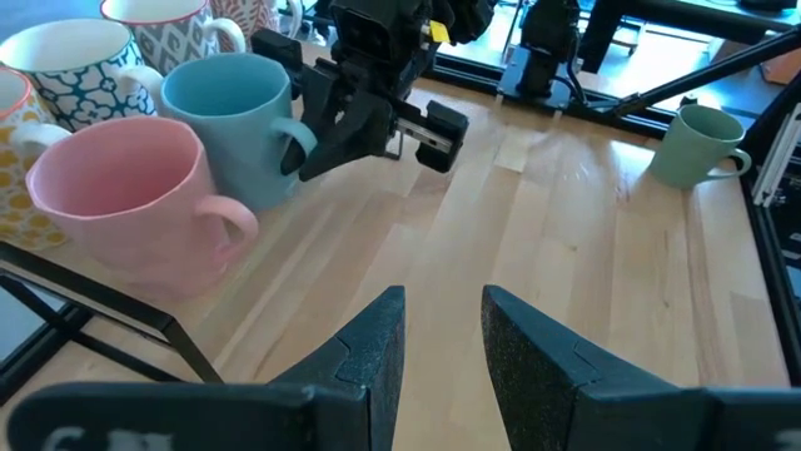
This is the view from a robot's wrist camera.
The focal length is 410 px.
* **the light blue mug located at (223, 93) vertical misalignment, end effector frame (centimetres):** up: 4.9
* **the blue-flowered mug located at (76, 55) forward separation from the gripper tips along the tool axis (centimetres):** 21.3
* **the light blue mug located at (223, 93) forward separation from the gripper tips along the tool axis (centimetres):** 22.3
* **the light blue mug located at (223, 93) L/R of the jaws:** left
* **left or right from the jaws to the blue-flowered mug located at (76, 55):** left
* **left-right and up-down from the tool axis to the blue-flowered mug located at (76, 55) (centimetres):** left: 24.4 / up: 7.5
